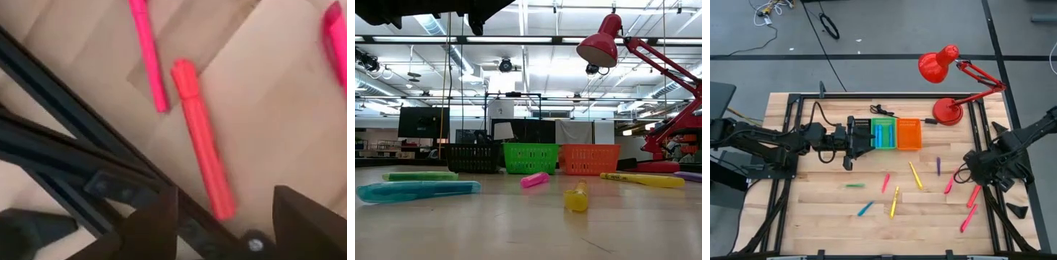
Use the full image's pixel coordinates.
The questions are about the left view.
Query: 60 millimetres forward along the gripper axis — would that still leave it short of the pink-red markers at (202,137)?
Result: Yes.
